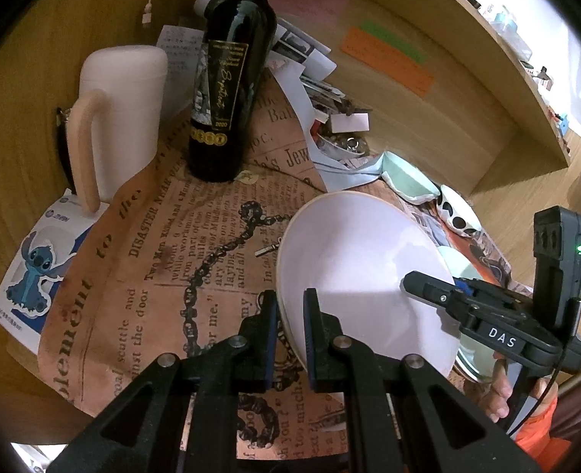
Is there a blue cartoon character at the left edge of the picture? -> Yes, a blue cartoon character is printed on something flat there.
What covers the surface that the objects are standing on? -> A brown patterned cloth
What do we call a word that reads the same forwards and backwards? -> It is called a palindrome.
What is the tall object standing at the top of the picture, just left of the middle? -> It is a dark bottle with a gold-patterned label.
I'm trying to figure out if the cream mug at pixel (118, 115) or the point at pixel (362, 280) is closer to the camera. Which? -> The cream mug.
Depth to the dark wine bottle at pixel (225, 92), please. Measure in inches. -> 7.4in.
Depth reading at the spot at (113, 229), in inches? -> 6.0in.
Which sits further from the lens, the spot at (443, 87) or the spot at (330, 342)? -> The spot at (443, 87).
